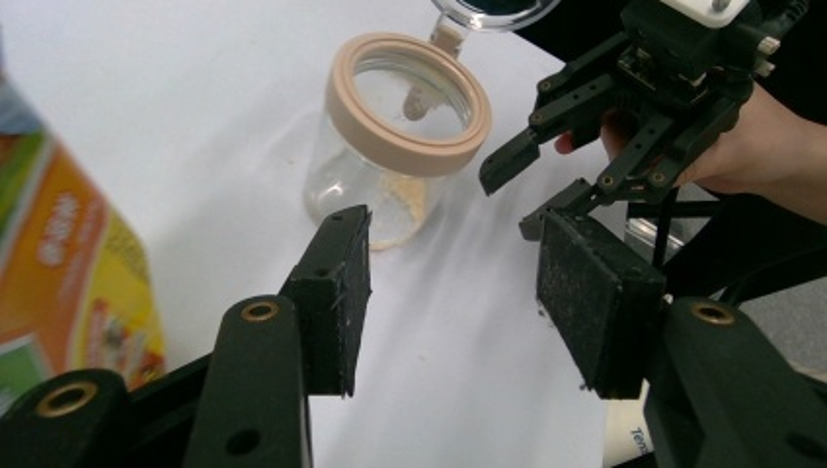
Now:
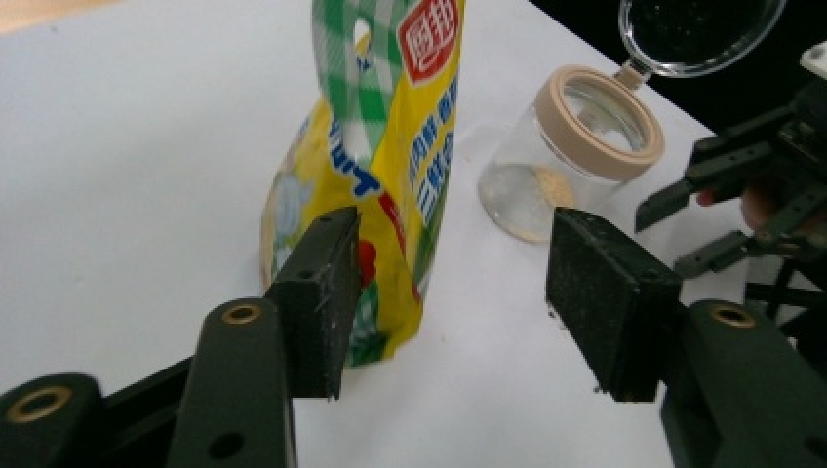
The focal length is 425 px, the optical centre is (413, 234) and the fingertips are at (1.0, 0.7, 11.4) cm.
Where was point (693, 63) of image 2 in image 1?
[513, 11]
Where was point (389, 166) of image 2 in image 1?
out of view
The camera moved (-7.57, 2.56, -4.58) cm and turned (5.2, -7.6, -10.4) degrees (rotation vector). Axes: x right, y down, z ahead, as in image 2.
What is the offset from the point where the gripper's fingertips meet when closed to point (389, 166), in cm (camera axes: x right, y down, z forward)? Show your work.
Match in image 1: out of view, so can't triangulate
Estimated depth ~ 11.4 cm
Right of the camera = (x - centre x) * depth / focal length = (389 - 413) * 11.4 / 425 = -0.6 cm
Down from the camera = (y - centre y) * depth / focal length = (166 - 234) * 11.4 / 425 = -1.8 cm
Offset = (right, down, depth) - fingertips = (-0.6, -1.8, 11.4) - (1.0, 0.7, 11.4) = (-1.6, -2.5, 0.0) cm
Between the fingers? no
